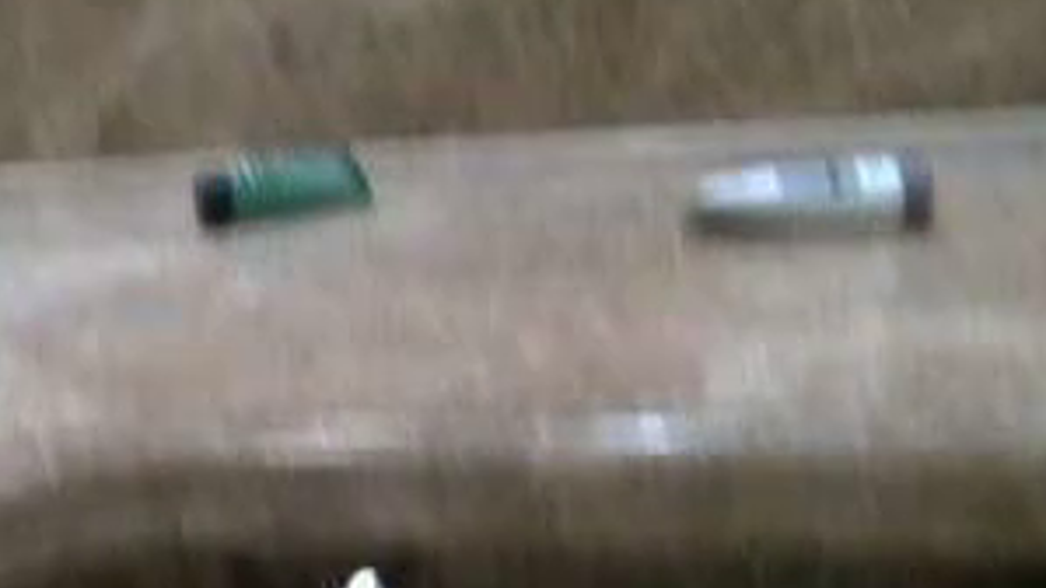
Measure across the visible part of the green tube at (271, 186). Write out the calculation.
Physical size ~ 9.7 cm
Edge pixels: (197, 198), (363, 172)
Apparent size = sqrt((363 - 197)**2 + (198 - 172)**2) = 168 px
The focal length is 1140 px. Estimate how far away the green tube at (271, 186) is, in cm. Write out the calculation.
Depth = focal length * physical size / apparent size = 1140 * 9.7 / 168 = 65.8 cm
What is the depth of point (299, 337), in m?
0.495
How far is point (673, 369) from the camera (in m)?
0.428
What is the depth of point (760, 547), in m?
0.390
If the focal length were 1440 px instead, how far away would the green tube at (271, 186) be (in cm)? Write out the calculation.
Depth = focal length * physical size / apparent size = 1440 * 9.7 / 168 = 83.1 cm
